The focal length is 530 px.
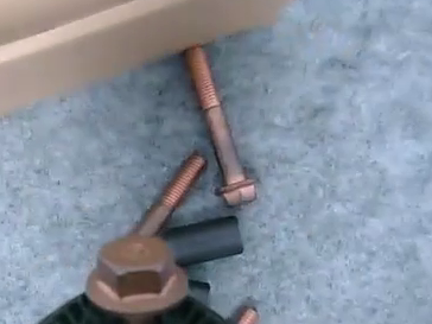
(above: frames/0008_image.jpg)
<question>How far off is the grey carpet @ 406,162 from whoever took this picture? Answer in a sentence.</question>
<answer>It's about 10.6 inches away.</answer>
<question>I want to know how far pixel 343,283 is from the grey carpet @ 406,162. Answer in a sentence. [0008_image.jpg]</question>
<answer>My estimate is 2.6 inches.</answer>
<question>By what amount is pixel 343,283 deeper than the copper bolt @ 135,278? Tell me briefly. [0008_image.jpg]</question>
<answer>About 5.8 inches further away.</answer>
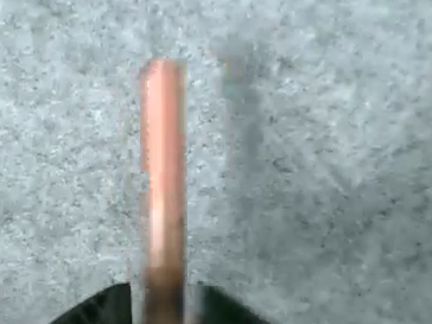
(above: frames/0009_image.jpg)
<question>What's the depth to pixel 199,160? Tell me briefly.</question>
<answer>Depth: 6.0 inches.</answer>
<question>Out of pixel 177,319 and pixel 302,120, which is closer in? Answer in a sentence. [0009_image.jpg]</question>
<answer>The closer one is pixel 177,319.</answer>
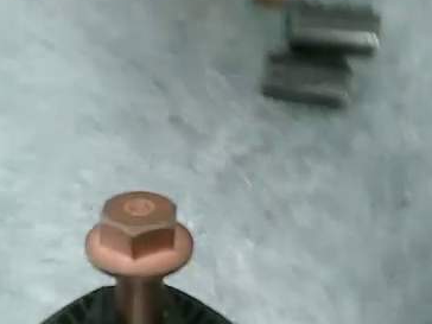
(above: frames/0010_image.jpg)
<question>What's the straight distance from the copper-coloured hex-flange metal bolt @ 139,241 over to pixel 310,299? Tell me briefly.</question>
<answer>Straight line: 6.6 inches.</answer>
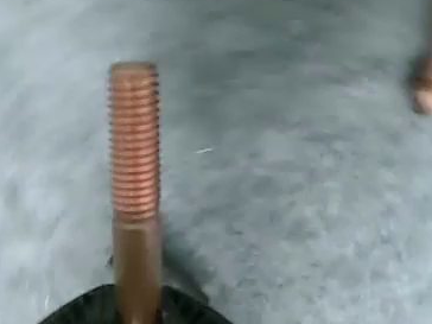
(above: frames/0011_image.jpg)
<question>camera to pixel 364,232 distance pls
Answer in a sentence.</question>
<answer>Its depth is about 7.8 inches.</answer>
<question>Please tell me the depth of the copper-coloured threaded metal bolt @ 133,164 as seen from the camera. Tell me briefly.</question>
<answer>Looks like 4.2 inches.</answer>
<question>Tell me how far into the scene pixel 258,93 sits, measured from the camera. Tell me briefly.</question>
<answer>About 7.0 inches from the camera.</answer>
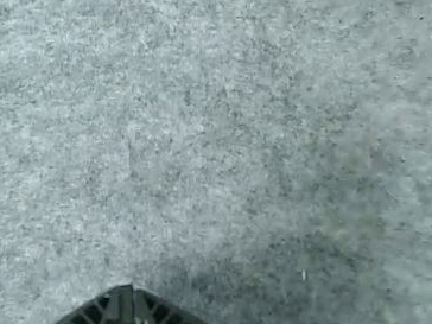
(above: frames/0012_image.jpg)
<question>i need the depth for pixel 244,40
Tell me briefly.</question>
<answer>8.4 inches, roughly.</answer>
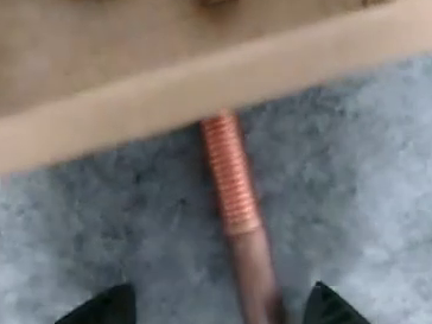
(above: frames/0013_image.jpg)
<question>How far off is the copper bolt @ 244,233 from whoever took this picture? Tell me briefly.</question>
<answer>Roughly 4.7 inches from the viewpoint.</answer>
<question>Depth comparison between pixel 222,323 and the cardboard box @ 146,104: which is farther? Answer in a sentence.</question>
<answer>The farther one is pixel 222,323.</answer>
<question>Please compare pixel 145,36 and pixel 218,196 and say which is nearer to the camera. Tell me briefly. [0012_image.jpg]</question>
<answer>Pixel 218,196, by the look of it.</answer>
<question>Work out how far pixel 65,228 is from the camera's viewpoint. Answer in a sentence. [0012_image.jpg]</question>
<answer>It's roughly 6.9 inches from the lens.</answer>
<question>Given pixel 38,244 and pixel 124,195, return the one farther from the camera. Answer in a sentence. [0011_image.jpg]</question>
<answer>Pixel 38,244 is further.</answer>
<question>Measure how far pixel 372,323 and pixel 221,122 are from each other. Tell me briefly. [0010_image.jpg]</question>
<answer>About 4.5 inches apart.</answer>
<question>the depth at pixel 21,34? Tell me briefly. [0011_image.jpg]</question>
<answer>About 6.4 inches from the camera.</answer>
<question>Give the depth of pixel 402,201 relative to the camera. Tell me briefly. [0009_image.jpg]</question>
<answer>6.1 inches from the camera.</answer>
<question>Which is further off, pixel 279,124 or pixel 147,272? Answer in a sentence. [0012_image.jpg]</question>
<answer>Pixel 279,124 is farther.</answer>
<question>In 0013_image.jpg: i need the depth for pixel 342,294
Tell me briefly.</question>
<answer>5.3 inches.</answer>
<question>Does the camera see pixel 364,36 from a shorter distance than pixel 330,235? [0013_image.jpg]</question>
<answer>Yes.</answer>
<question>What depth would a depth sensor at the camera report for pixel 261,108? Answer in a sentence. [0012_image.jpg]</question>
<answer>It's roughly 7.8 inches from the lens.</answer>
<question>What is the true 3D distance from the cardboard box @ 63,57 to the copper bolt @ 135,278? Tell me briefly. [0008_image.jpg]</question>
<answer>Approximately 4.5 inches.</answer>
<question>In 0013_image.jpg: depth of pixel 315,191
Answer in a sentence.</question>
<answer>The depth is 5.2 inches.</answer>
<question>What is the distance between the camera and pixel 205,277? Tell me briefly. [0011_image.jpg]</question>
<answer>Maybe 7.7 inches.</answer>
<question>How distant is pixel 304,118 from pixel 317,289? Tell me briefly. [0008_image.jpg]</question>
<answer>Approximately 3.2 inches.</answer>
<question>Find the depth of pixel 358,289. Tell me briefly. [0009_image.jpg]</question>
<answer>Roughly 6.6 inches from the viewpoint.</answer>
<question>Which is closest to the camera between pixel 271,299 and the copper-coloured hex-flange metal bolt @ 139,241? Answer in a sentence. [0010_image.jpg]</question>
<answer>The copper-coloured hex-flange metal bolt @ 139,241 sits closer.</answer>
